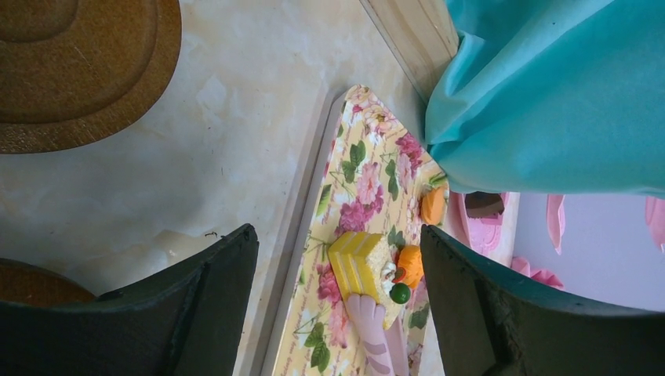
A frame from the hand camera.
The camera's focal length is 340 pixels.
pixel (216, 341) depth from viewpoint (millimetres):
100
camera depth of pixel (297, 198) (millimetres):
214
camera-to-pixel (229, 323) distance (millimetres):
111
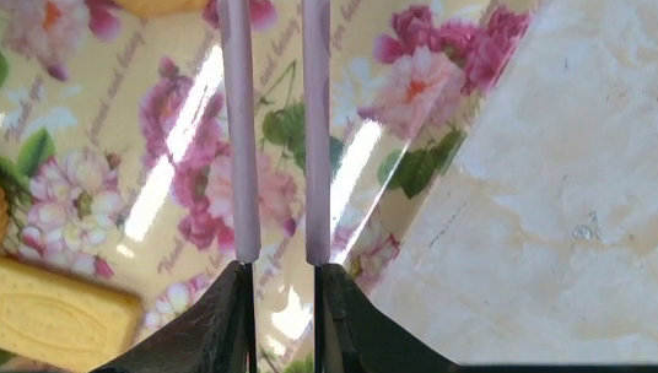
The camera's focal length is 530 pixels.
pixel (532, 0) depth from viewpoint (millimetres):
172
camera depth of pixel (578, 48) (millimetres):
193
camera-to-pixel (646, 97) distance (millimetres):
200
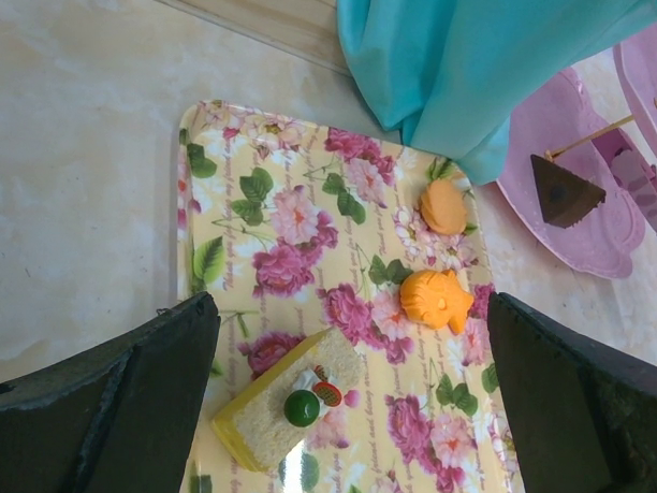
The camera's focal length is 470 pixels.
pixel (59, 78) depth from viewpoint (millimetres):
229
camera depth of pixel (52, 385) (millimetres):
78
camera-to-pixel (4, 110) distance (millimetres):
212
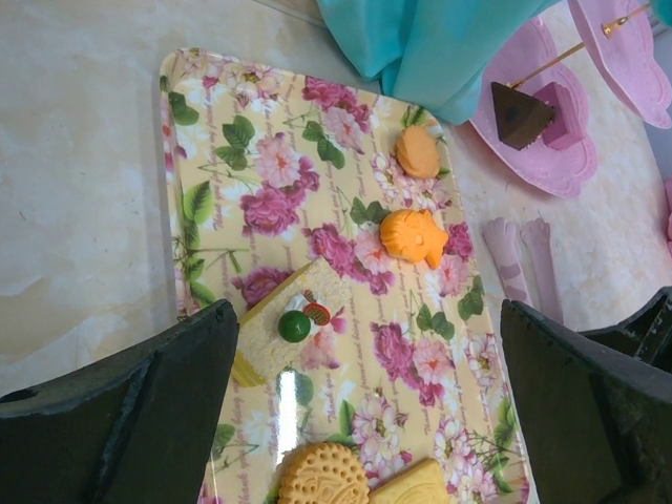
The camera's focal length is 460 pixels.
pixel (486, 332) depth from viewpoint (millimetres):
318
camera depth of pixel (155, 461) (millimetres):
96
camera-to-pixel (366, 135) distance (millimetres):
327
